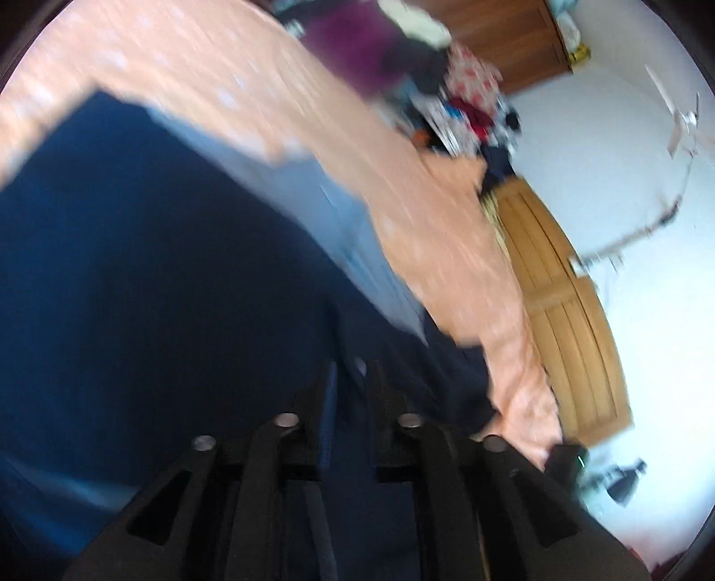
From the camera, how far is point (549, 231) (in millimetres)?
1156

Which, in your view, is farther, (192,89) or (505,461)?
(192,89)

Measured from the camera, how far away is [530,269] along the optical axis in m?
1.158

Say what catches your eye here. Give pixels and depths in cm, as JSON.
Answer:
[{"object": "navy garment", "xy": [156, 291], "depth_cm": 11.5}]

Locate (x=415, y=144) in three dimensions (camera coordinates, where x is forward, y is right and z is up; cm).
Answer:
(126.9, 31.4, 81.3)

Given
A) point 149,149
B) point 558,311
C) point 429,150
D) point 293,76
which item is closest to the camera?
point 149,149

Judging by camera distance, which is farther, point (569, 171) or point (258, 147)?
point (569, 171)

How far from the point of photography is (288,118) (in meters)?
0.321

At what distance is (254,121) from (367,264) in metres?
0.212

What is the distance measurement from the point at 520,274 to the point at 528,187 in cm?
58.2

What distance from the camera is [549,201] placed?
47.67 inches

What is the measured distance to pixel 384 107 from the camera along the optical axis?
1177 millimetres

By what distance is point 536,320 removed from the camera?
1.066 m

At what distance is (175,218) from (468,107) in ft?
5.556

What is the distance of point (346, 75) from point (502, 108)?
3.694 ft

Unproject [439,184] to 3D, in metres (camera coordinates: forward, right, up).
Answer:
(1.066, 0.354, 0.487)

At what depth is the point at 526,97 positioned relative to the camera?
142.8 centimetres

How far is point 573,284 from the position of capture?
1.010 metres
